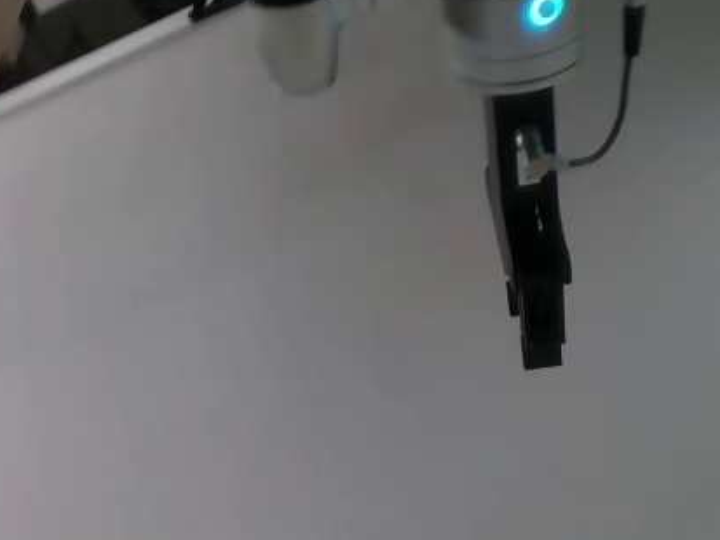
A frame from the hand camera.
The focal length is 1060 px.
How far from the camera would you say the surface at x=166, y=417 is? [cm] 71.6
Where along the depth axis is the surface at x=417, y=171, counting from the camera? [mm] 764
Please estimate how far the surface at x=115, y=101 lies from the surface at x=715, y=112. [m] 0.580
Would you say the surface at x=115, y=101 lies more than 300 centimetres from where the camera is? no
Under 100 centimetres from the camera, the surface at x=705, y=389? yes
